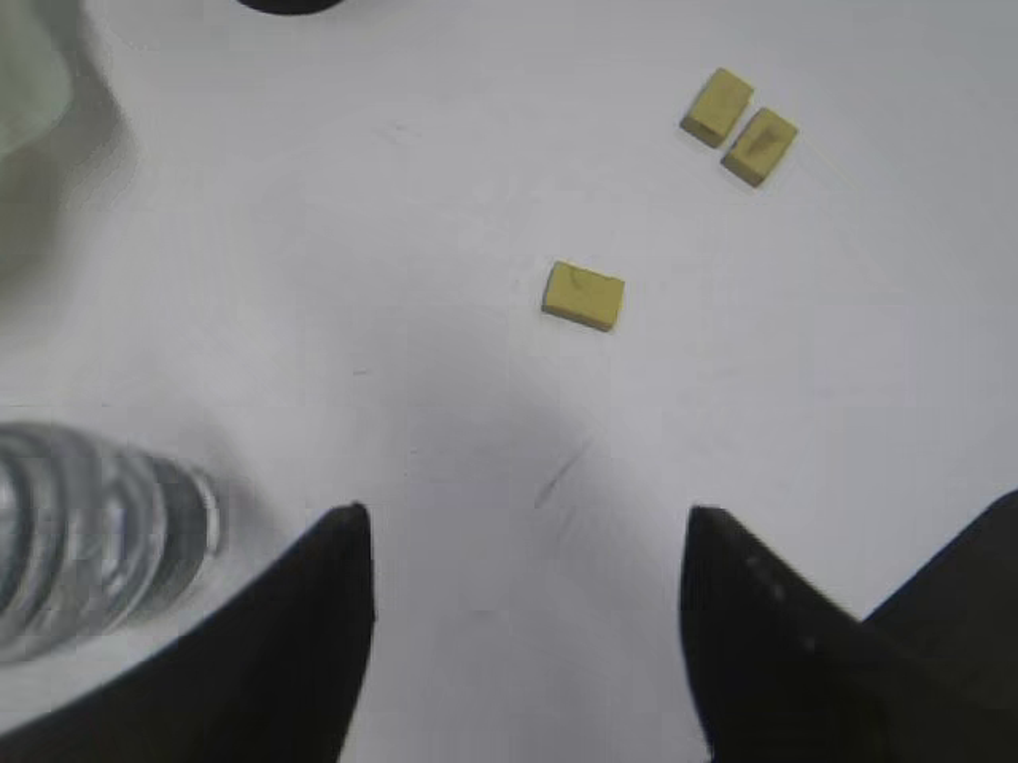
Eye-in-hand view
Before I do anything, I need to know how wide the yellow eraser at x=581, y=294 is. I need it in cm. Digits only. 3.2
I'm wondering how far the bottle at x=112, y=528 is from the yellow eraser at x=581, y=294. I need it in cm. Digits only. 20.2
Depth estimate for the bottle at x=112, y=528, please. I need it in cm. Digits only. 18.9
